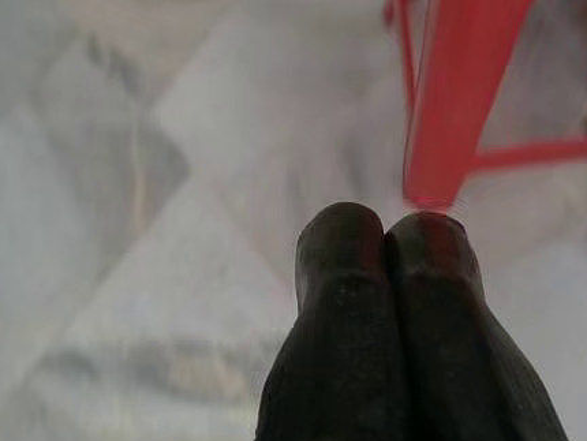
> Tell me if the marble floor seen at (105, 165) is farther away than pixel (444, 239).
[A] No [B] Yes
B
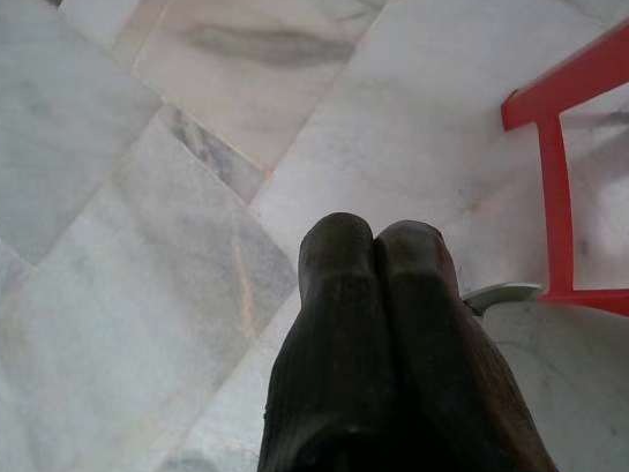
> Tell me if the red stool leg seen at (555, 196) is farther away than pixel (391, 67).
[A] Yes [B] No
B
